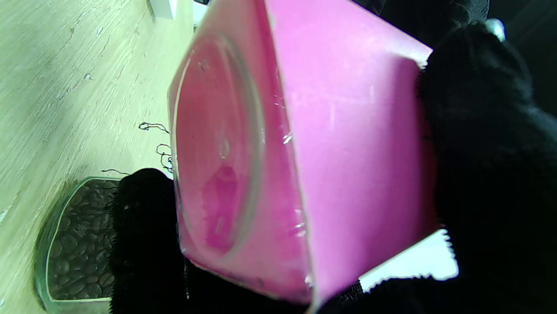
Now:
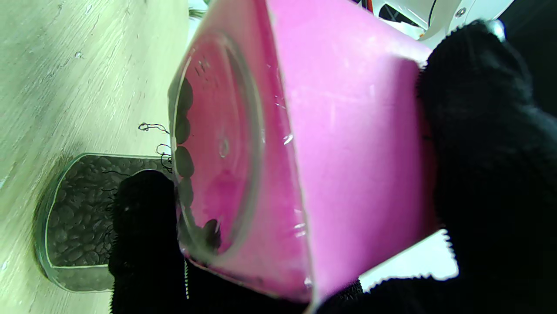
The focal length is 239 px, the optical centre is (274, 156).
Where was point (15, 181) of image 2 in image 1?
[18, 210]
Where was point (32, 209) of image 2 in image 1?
[34, 239]
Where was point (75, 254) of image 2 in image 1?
[77, 286]
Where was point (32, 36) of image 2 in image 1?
[43, 60]
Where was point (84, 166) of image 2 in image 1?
[89, 191]
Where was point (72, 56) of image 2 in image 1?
[82, 78]
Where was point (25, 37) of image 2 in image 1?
[36, 62]
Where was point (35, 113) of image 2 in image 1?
[42, 138]
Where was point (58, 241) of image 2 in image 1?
[59, 273]
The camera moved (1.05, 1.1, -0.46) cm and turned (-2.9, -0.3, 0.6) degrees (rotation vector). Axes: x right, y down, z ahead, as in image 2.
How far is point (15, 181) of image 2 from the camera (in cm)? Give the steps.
Same point in image 1: (18, 210)
Lens distortion: too large to triangulate
Depth ≈ 14.4 cm
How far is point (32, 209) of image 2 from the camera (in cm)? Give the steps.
Same point in image 1: (34, 239)
Lens distortion: small
Without the rotation = (34, 239) rotated by (2.9, 0.3, -0.6) degrees = (41, 228)
Shift in y = 228 − 209 = 19 px
Pixels from centre = 228 − 156 = 72 px
Depth = (focal length × move down − pixels from centre × move ahead) ÷ shift = (239 × 1.1 − 72 × (-0.46)) ÷ 19 = (262.9 − (-33.12)) ÷ 19 = 296.02 ÷ 19 = 15.6 cm
